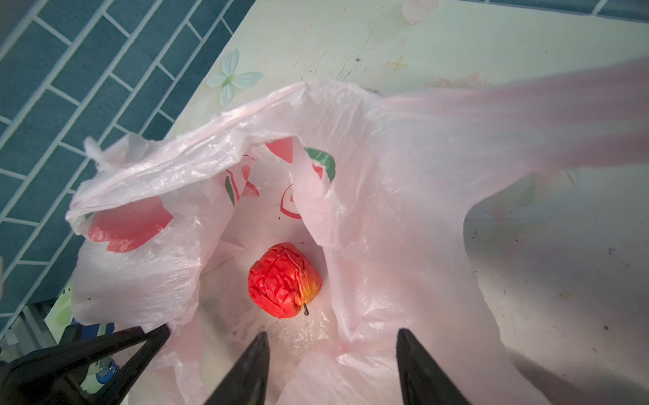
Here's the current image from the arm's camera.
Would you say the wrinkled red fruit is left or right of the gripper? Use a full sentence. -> In the photo, the wrinkled red fruit is found to the left of the gripper.
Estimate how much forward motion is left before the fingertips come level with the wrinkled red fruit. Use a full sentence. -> The forward distance from the fingertips along the approach axis to the wrinkled red fruit is 109 millimeters.
